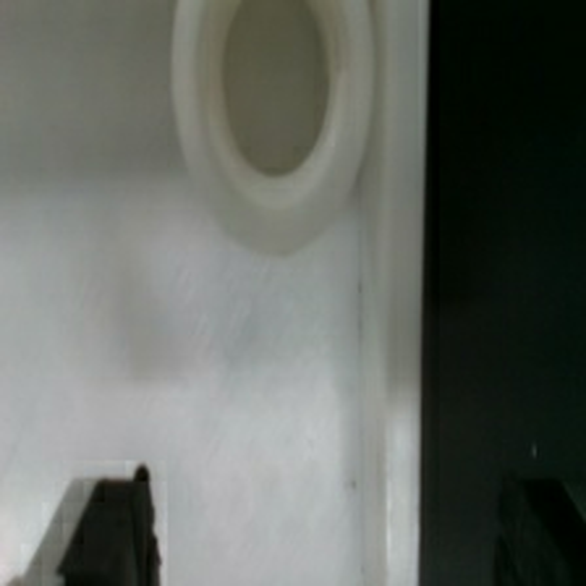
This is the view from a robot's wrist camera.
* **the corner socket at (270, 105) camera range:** 9.3cm
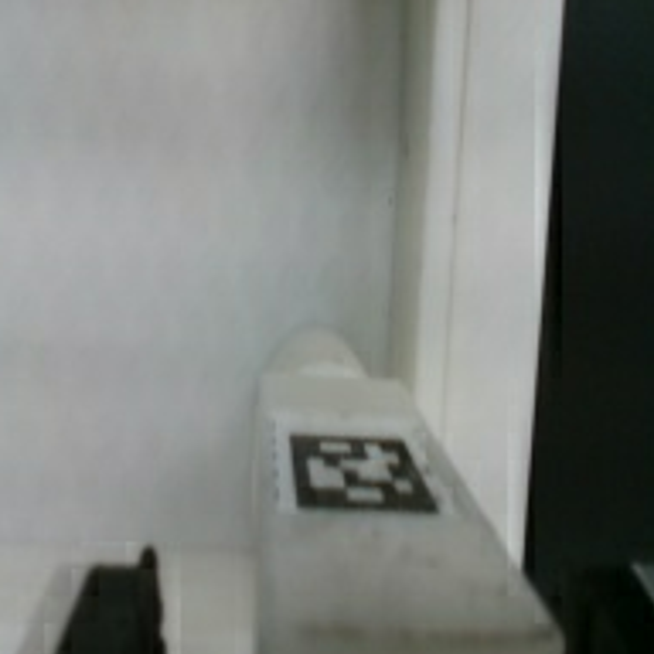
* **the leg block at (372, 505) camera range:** 7.4cm
